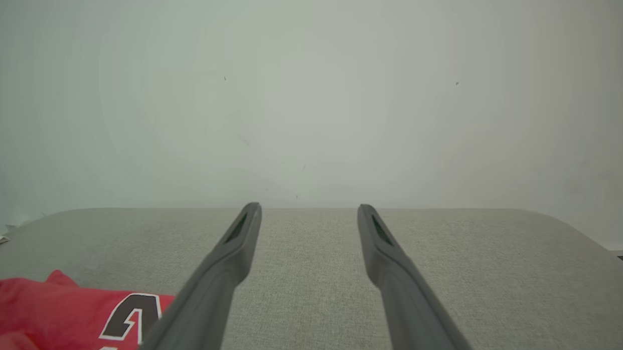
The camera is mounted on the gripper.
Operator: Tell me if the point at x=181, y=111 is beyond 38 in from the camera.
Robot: No
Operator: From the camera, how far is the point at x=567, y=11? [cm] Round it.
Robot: 48
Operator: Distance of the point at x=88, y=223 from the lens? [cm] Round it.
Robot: 45
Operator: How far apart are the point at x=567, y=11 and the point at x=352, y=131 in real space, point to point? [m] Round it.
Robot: 0.52
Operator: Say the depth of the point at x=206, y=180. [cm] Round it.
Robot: 75
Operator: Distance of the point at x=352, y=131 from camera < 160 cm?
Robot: Yes
